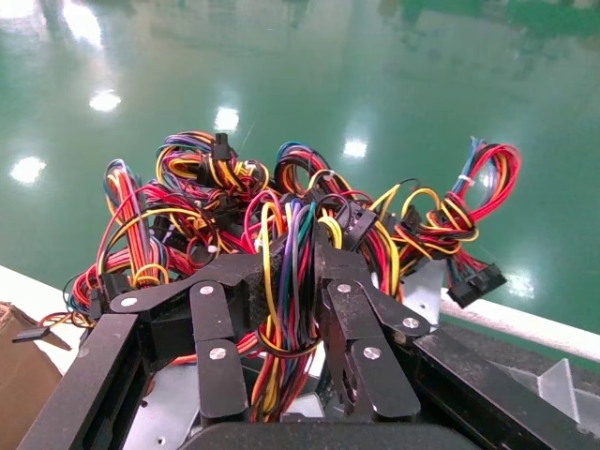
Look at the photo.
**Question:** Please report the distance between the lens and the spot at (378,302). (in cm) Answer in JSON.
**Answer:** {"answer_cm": 11.1}

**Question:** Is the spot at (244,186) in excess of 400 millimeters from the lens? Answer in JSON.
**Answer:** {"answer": false}

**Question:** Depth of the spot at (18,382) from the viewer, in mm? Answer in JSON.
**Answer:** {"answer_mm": 352}

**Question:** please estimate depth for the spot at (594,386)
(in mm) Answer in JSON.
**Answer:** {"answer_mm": 474}

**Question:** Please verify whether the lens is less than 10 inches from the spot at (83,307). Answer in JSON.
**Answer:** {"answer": false}

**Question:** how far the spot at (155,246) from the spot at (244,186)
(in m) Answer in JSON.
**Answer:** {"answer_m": 0.086}

